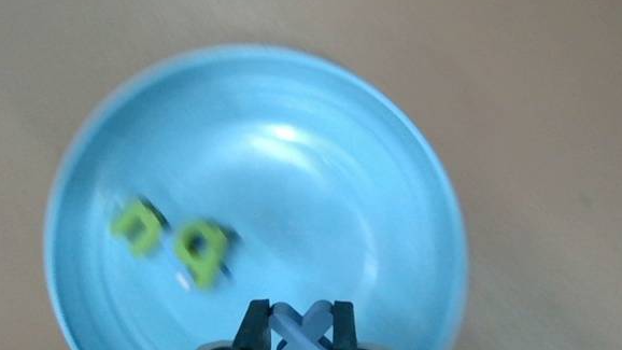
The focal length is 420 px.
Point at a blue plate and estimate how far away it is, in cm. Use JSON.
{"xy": [264, 141], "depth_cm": 21.2}
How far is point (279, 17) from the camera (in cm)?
21.1
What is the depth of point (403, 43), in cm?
20.9
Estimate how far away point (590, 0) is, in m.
0.204
